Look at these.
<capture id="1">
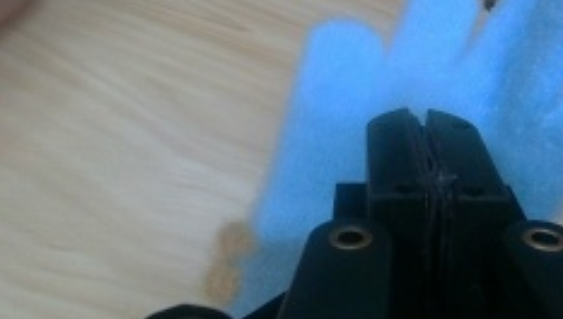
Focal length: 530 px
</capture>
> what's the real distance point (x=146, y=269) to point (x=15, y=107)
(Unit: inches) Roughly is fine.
The distance is about 5 in.
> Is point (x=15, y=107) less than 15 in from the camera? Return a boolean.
True
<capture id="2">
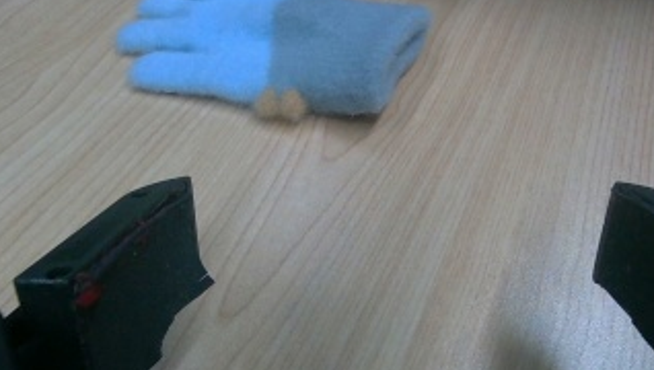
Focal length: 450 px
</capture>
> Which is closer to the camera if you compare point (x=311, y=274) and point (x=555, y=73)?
That's point (x=311, y=274).
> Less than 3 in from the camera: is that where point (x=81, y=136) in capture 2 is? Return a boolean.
False
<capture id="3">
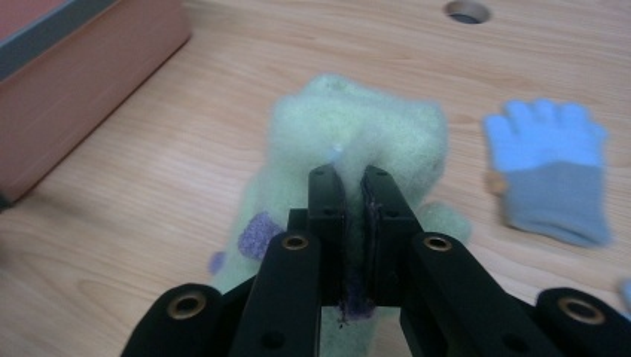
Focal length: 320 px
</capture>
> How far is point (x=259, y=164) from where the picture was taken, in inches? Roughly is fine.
10 in or so.
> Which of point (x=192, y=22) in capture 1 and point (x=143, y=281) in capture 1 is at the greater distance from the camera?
Point (x=192, y=22) in capture 1 sits farther back.
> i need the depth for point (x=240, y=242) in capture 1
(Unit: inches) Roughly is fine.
10 in from the camera.
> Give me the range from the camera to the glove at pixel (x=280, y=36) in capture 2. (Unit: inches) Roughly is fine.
About 7 in from the camera.
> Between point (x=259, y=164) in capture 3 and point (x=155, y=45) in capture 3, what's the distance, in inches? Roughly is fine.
Somewhere around 6 in.
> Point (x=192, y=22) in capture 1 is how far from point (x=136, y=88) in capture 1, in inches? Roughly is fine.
Approximately 2 in.
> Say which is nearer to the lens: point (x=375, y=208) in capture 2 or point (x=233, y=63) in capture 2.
Should be point (x=375, y=208) in capture 2.
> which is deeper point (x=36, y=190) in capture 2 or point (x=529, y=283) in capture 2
Point (x=36, y=190) in capture 2 is the farther one.
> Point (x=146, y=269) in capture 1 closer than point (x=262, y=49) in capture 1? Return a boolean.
True
